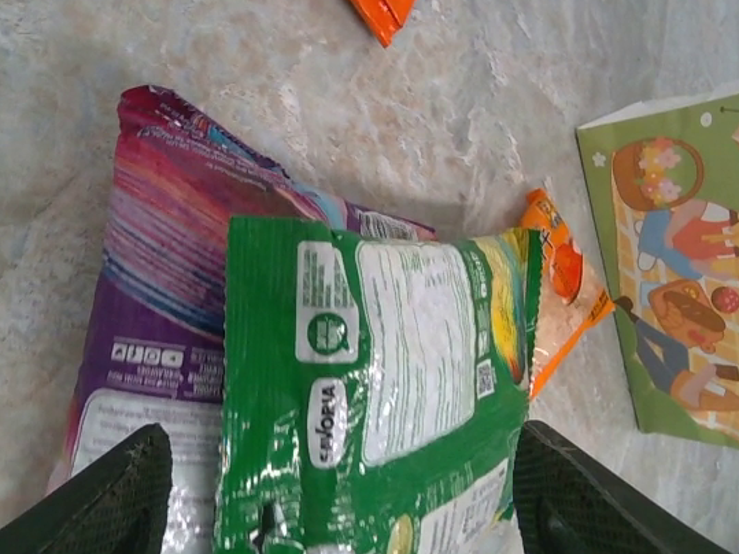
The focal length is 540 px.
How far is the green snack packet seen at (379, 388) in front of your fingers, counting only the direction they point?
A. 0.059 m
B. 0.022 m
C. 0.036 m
C
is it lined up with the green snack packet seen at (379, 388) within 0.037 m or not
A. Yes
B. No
A
